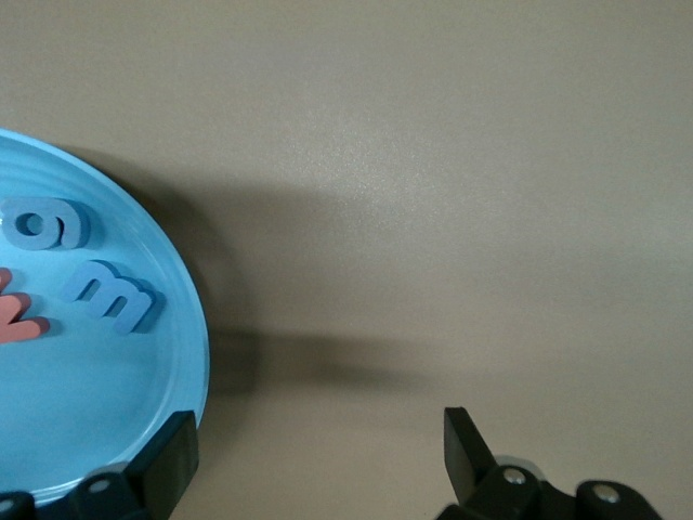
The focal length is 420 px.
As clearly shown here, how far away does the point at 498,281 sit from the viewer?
227 millimetres

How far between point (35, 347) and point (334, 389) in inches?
5.76

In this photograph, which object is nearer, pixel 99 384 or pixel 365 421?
pixel 99 384

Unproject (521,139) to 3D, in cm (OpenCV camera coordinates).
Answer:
(9.0, -6.4, 21.8)

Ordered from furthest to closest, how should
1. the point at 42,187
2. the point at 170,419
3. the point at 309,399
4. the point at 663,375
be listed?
the point at 663,375
the point at 309,399
the point at 42,187
the point at 170,419

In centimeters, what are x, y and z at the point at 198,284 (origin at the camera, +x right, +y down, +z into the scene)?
(-7.4, 1.1, 20.7)

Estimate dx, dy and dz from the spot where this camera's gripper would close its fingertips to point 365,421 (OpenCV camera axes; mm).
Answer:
(20, 28, 65)

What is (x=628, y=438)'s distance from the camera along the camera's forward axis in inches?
9.91

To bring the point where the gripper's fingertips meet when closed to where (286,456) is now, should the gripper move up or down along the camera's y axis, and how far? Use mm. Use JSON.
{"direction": "down", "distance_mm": 46}

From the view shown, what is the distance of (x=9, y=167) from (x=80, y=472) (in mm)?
149

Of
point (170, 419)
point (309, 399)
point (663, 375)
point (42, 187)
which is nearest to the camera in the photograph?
point (170, 419)

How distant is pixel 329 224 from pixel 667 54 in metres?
0.20

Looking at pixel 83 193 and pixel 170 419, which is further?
pixel 83 193

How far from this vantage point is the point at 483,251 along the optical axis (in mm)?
224

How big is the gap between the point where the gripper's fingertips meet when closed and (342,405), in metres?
0.07

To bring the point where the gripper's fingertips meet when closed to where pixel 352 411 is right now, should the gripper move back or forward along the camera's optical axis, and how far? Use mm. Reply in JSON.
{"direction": "forward", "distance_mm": 63}

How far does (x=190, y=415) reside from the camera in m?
0.14

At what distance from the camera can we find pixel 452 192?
0.22 meters

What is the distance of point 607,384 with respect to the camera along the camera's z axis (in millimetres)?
245

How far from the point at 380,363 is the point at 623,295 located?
0.14 metres

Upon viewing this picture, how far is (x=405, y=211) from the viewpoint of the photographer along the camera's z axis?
21.6 centimetres

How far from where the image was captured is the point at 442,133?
212 mm

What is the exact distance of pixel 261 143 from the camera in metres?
0.20

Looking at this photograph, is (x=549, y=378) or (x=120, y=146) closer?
(x=120, y=146)

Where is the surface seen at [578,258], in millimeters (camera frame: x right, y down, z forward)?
(127, -2, 231)

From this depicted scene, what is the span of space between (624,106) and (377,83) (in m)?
0.13

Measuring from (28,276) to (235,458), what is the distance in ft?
0.44
